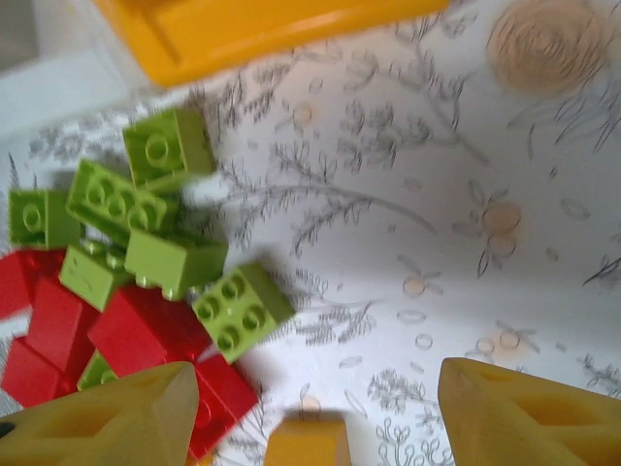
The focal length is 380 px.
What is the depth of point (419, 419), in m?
0.156
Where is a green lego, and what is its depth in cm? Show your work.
Position in the image: (243, 311)
Endpoints: (208, 333), (275, 283)
Size in pixels = √((275 - 208)² + (333 - 283)²) = 84 px
Actual size ≈ 3.7 cm
Distance from the camera = focal length · actual size / size in pixels = 380 · 3.7 / 84 = 16.7 cm
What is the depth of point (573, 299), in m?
0.136
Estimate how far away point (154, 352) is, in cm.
16.5
